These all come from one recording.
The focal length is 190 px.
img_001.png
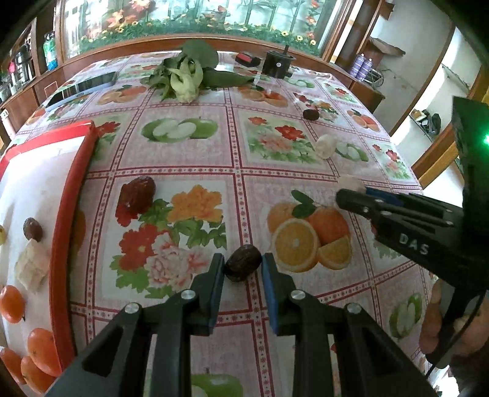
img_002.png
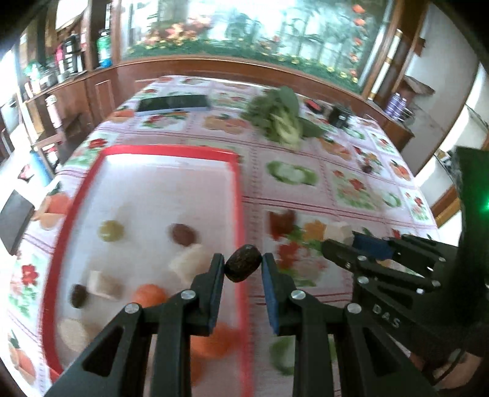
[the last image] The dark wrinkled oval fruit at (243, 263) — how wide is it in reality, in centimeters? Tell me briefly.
1.8 cm or so.
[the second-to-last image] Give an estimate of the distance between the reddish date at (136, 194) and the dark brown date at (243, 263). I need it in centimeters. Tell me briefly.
Approximately 9.2 cm.
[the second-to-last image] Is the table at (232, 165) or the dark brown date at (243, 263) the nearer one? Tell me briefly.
The dark brown date is closer to the camera.
